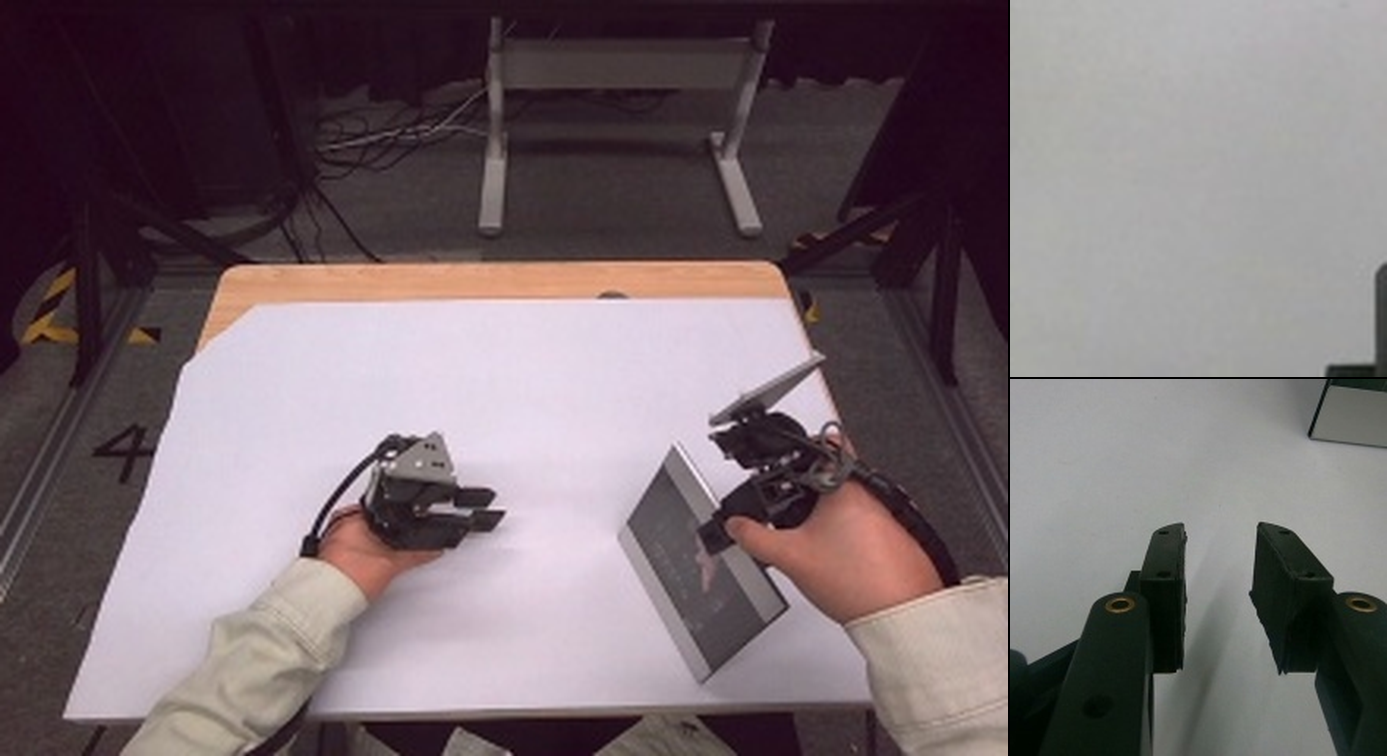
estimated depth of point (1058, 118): 268 mm
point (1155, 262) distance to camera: 257 mm
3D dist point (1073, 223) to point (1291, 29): 88 mm
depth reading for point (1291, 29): 235 mm
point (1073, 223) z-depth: 268 mm
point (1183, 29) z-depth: 249 mm
